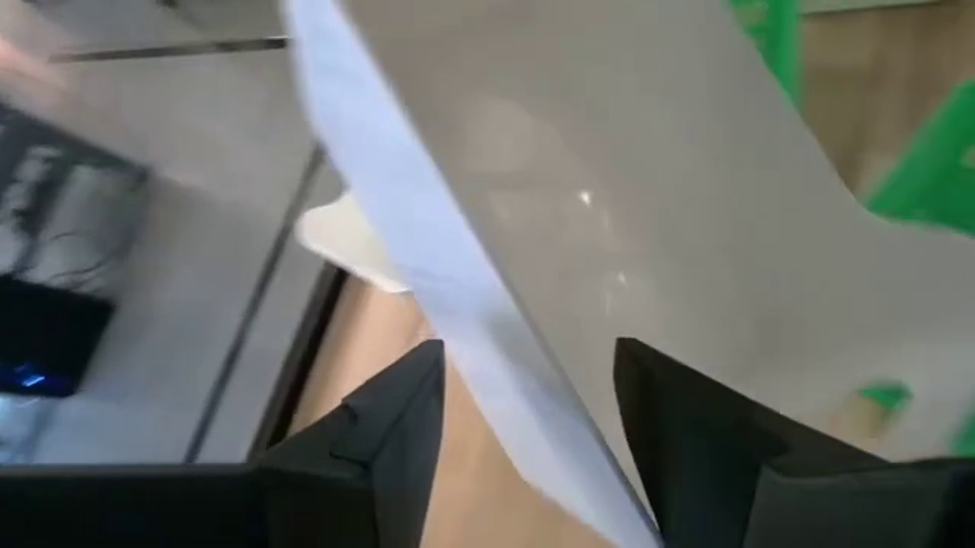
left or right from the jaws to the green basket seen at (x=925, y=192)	right
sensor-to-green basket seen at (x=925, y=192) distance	0.264 metres
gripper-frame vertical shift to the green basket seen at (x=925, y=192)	up by 0.009 metres
